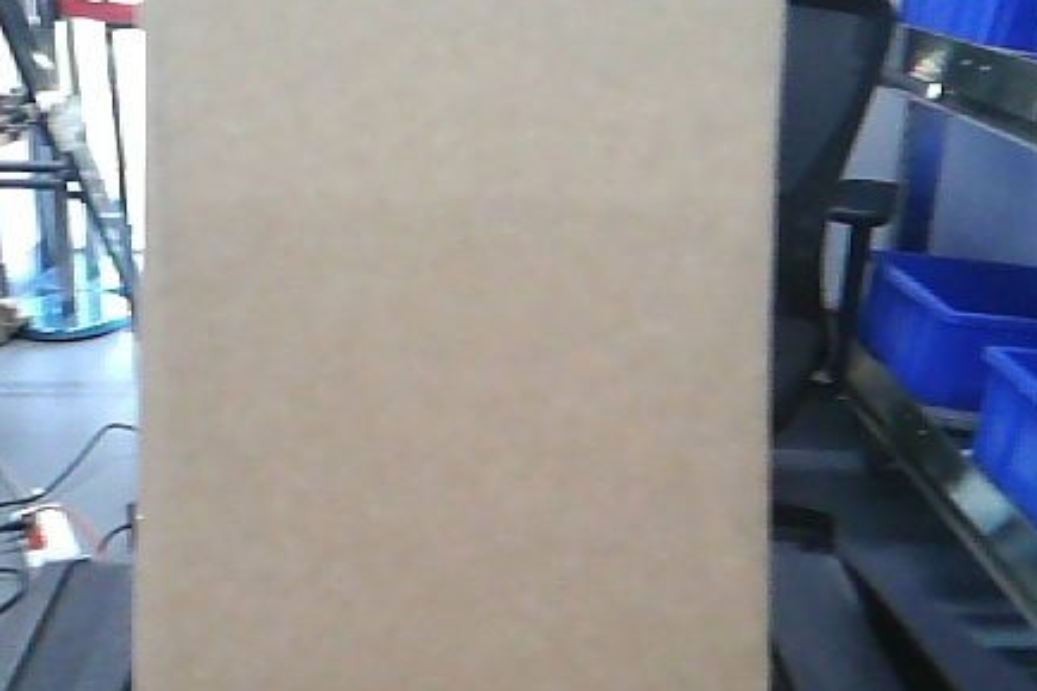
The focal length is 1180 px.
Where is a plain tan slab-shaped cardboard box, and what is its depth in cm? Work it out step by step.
Position in the image: (462, 15)
Endpoints: (144, 351), (763, 351)
Size in pixels = 763 - 144 = 619 px
True size ~ 4.4 cm
Depth = focal length * true size / size in pixels = 1180 * 4.4 / 619 = 8.4 cm
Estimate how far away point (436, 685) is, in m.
0.08
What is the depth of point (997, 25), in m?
1.66
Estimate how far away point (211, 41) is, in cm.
8.3
